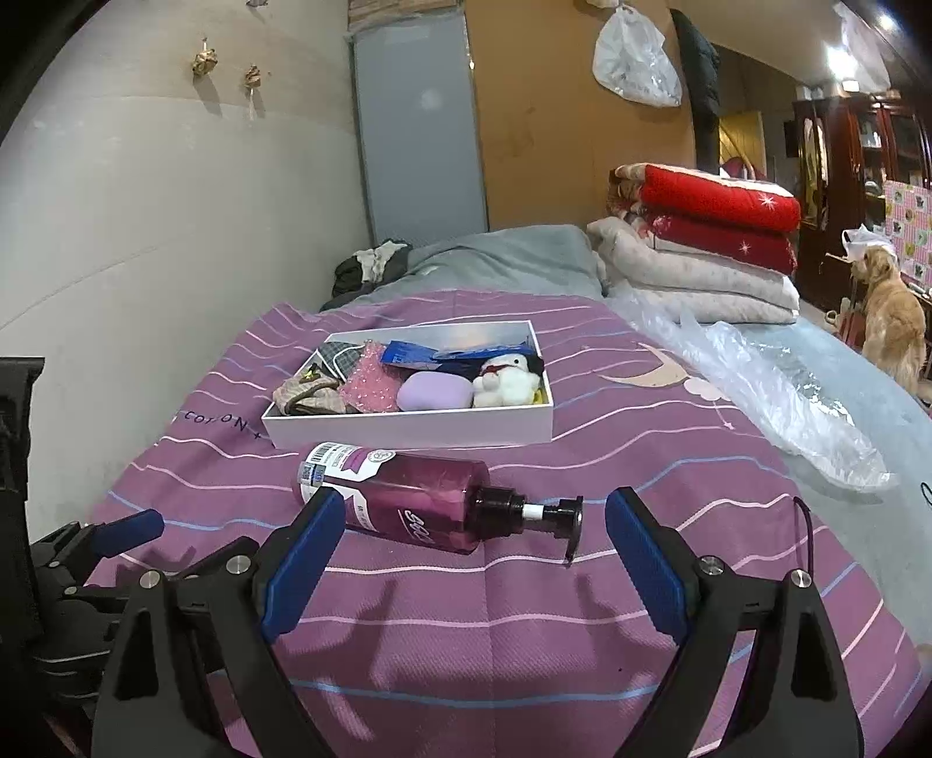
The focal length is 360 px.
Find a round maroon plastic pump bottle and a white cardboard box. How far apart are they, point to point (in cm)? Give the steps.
Round maroon plastic pump bottle: pixel (408, 499), depth ≈ 19.6 cm
White cardboard box: pixel (408, 429), depth ≈ 28.9 cm
Offset across the image ≈ 3.5 cm
Depth offset = 28.9 - 19.6 = 9.3 cm
Distance = sqrt(offset across the image^2 + depth offset^2) = sqrt(3.5^2 + 9.3^2) = 9.9 cm
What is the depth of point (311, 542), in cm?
8.2
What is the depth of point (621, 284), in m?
0.81
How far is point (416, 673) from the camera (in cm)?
12.6
